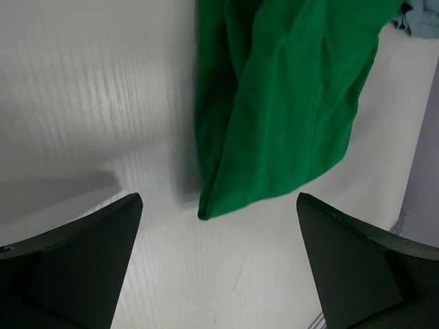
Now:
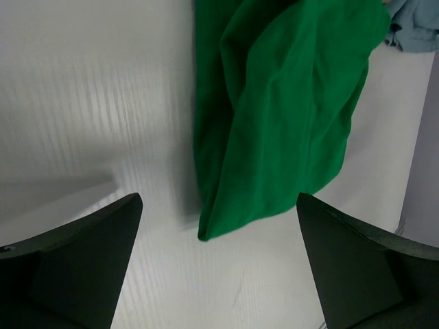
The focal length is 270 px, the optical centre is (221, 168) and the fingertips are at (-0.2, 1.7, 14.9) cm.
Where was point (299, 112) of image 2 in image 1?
[306, 85]
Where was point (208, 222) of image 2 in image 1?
[209, 201]
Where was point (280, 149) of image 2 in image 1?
[286, 124]
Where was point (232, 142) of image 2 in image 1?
[236, 113]
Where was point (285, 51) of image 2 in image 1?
[294, 14]
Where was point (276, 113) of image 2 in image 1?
[282, 84]
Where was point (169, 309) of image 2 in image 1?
[167, 293]
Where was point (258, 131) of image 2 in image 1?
[264, 101]
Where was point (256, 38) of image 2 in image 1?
[263, 1]
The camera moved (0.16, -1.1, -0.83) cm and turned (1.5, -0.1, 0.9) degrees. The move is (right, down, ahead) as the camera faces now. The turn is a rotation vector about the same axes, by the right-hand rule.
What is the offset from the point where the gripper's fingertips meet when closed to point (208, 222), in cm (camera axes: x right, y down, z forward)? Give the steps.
Same point in image 1: (209, 201)
Lens distortion: small
Without the rotation = (209, 201) rotated by (-1.5, 0.1, -0.9) degrees = (210, 208)
Shift in y = 208 - 222 = -14 px
Pixels from centre = 208 - 168 = 40 px
Depth = (focal length * move down - pixels from centre * move ahead) / shift = (270 * (-1.1) - 40 * (-0.83)) / (-14) = (-297 - (-33.2)) / (-14) = -263.8 / (-14) = 18.8 cm
Right of the camera = (x - centre x) * depth / focal length = (208 - 221) * 18.8 / 270 = -0.9 cm
Down from the camera = (y - centre y) * depth / focal length = (222 - 168) * 18.8 / 270 = 3.8 cm
From the fingertips = (right, down, depth) - fingertips = (-0.9, 3.8, 18.8) - (-0.2, 1.7, 14.9) = (-0.7, 2.1, 3.9) cm
Between the fingers? no
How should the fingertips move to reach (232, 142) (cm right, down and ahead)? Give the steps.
Same point in image 1: (236, 113)
Lens distortion: small
Without the rotation = (236, 113) rotated by (-1.5, 0.1, -0.9) degrees = (236, 120)
Shift in y = 120 - 142 = -22 px
Pixels from centre = 120 - 168 = -48 px
Depth = (focal length * move down - pixels from centre * move ahead) / shift = (270 * (-1.1) - (-48) * (-0.83)) / (-22) = (-297 - 39.84) / (-22) = -336.84 / (-22) = 15.3 cm
Right of the camera = (x - centre x) * depth / focal length = (232 - 221) * 15.3 / 270 = 0.6 cm
Down from the camera = (y - centre y) * depth / focal length = (142 - 168) * 15.3 / 270 = -1.5 cm
From the fingertips = (right, down, depth) - fingertips = (0.6, -1.5, 15.3) - (-0.2, 1.7, 14.9) = (0.8, -3.2, 0.4) cm
Between the fingers? no
